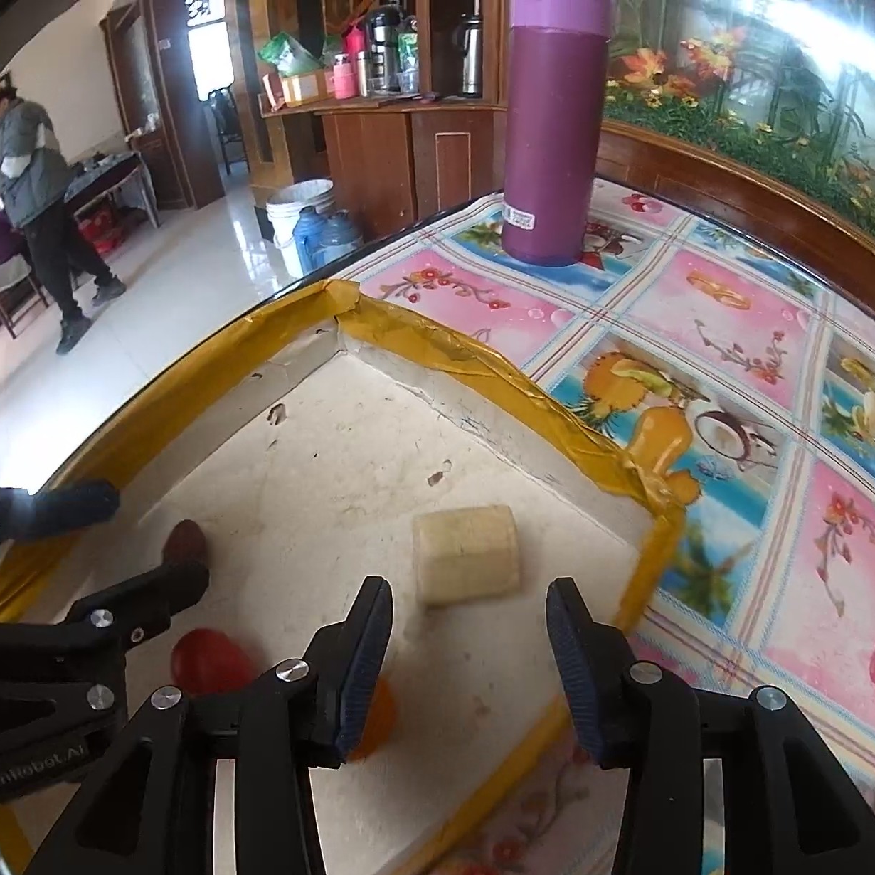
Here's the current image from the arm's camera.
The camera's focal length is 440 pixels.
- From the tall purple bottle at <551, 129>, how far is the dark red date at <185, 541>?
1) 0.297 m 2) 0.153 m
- 1)
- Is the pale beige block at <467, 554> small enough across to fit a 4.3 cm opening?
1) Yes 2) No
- 1)
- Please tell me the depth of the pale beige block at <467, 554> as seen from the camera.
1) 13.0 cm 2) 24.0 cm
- 1)
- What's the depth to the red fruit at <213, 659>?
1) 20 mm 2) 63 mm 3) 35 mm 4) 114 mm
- 4)
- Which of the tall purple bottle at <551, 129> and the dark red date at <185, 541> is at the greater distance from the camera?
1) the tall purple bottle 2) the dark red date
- 1)
